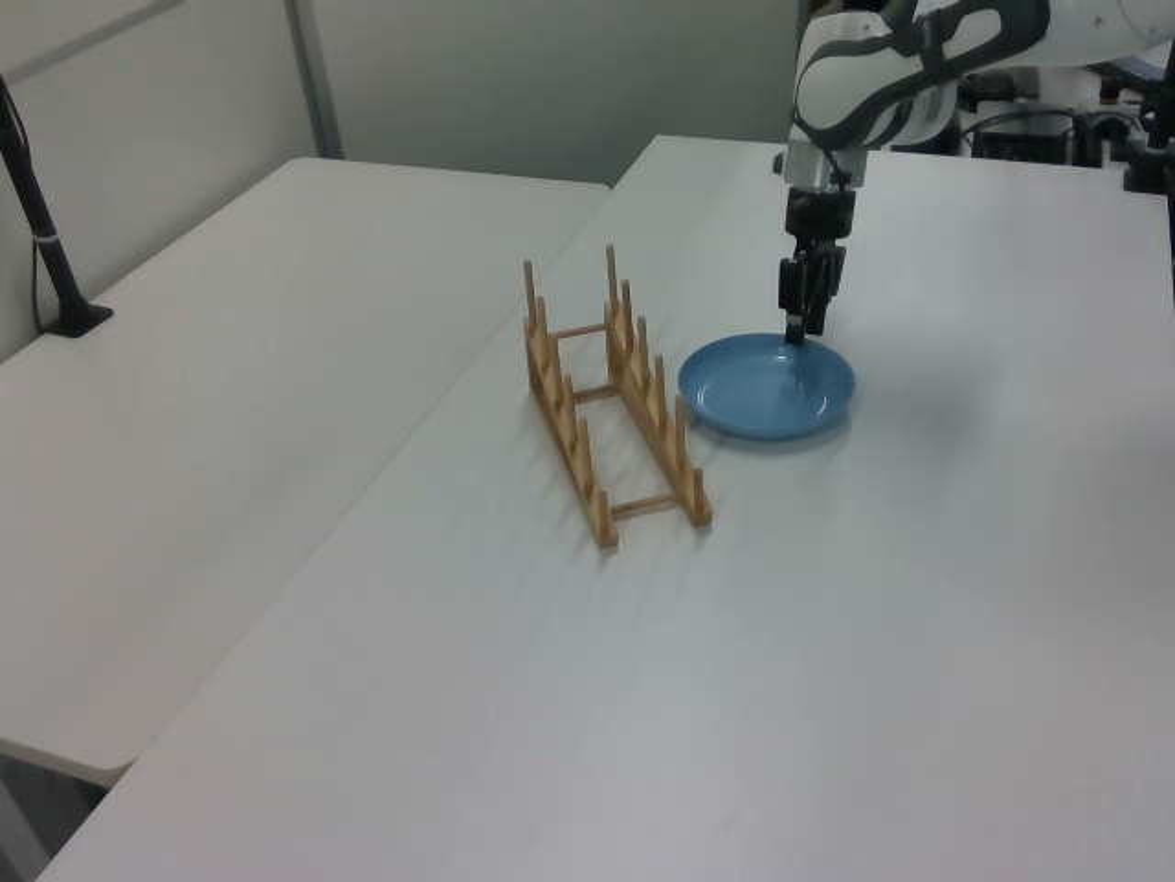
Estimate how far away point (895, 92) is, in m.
1.043
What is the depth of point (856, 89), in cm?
106.3
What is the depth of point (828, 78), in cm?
107.7
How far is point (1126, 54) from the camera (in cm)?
97.0
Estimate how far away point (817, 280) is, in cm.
126.9
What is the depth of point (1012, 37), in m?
0.964
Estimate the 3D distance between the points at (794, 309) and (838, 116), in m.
0.248
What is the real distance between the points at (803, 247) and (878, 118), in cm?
20.5
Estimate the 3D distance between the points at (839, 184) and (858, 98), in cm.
16.5
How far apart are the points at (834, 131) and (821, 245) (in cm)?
19.6
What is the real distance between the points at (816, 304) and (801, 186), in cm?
15.2
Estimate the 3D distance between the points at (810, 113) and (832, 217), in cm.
16.8
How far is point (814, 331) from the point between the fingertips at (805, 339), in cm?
2.7
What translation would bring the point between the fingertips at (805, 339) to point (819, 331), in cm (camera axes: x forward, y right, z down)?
1.6, 2.1, -1.0
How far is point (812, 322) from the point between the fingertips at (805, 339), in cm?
3.1
